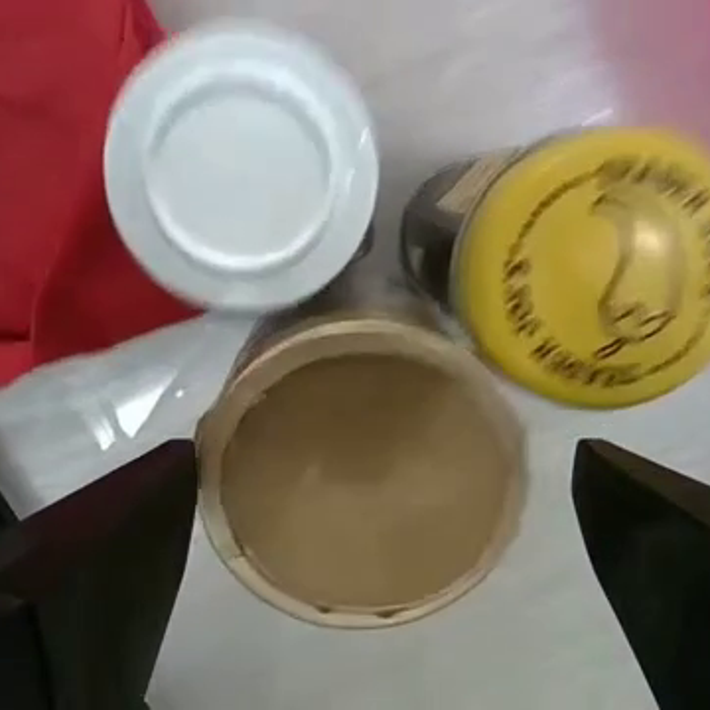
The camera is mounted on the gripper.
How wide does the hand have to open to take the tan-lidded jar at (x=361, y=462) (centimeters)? 5.6 cm
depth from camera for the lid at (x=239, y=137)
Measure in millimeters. 103 mm
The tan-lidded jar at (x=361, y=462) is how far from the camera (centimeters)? 11.2 cm
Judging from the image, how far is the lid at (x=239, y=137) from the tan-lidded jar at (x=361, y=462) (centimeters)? 5.8 cm
